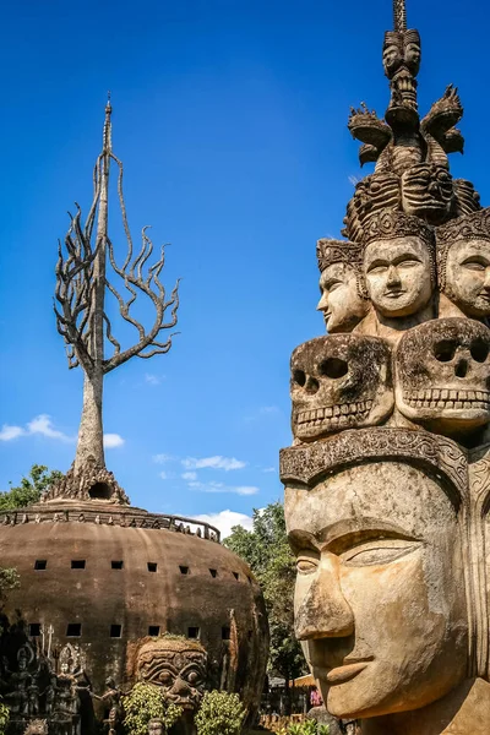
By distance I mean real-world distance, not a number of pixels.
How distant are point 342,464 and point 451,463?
22.4 inches

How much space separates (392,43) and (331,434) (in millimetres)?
3157

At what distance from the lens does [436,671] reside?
443 cm

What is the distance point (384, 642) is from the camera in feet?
14.4

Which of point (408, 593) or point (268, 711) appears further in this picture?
point (268, 711)

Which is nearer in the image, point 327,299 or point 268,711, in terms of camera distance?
point 327,299

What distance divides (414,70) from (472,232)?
1729mm

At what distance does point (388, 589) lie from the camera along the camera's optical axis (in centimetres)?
443

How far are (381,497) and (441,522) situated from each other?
33 cm

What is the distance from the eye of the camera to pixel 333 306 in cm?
561

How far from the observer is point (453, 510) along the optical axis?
4652mm

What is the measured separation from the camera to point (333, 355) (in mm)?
4934

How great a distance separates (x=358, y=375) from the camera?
16.0 ft

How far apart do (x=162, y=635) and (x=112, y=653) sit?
1384mm

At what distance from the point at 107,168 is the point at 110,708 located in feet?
69.8

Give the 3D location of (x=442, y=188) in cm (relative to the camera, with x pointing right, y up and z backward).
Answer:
(125, 113, -559)

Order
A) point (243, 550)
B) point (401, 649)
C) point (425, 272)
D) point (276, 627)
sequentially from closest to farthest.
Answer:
1. point (401, 649)
2. point (425, 272)
3. point (276, 627)
4. point (243, 550)

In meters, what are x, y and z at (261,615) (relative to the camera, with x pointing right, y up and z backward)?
(0.49, -7.37, -26.33)

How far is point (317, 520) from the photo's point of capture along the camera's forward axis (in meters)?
4.75

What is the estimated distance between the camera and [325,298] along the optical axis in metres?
5.80

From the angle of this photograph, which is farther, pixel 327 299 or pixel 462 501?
pixel 327 299

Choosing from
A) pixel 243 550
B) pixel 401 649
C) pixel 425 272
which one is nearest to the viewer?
pixel 401 649

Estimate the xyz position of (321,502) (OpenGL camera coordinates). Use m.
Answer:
(0.41, -0.73, -4.78)
